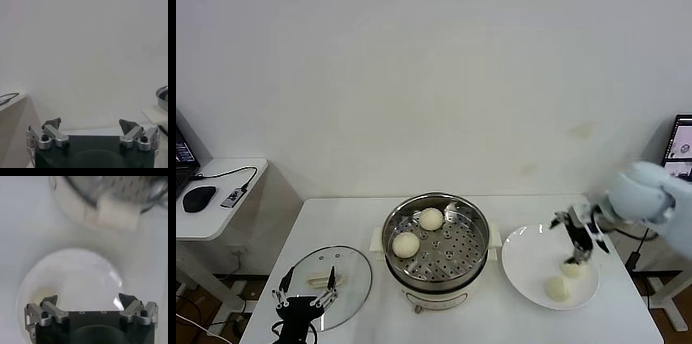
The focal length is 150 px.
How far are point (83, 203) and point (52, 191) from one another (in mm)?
162

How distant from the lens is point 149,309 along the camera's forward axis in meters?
0.162

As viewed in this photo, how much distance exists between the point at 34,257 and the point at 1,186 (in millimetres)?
202

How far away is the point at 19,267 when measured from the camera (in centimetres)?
39.5

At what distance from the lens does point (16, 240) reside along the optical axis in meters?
0.395

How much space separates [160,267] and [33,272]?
0.429 metres

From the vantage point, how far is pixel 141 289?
51.2 cm

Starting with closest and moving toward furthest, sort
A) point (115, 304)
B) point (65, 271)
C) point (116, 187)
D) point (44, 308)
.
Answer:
point (44, 308) → point (116, 187) → point (65, 271) → point (115, 304)

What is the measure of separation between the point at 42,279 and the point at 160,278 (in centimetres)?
40.9

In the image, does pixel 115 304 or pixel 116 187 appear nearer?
pixel 116 187

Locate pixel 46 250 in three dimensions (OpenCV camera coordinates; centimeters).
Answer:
(-10.5, -2.6, 41.8)

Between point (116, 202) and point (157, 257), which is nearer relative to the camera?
point (116, 202)

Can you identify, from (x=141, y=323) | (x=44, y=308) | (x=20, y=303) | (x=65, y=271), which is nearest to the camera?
(x=141, y=323)

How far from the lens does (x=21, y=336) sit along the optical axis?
38.7 cm

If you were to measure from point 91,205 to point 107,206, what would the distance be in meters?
0.044

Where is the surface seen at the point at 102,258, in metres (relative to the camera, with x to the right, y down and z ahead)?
(0.053, -0.003, 0.443)

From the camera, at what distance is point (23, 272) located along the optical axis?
0.397m

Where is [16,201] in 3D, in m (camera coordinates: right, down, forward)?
(-0.179, -0.156, 0.399)

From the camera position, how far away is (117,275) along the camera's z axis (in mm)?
455

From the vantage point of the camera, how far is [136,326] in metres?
0.145

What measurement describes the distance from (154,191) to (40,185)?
0.296m

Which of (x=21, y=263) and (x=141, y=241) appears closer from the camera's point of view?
(x=21, y=263)

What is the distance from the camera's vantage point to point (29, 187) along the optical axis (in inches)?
16.16
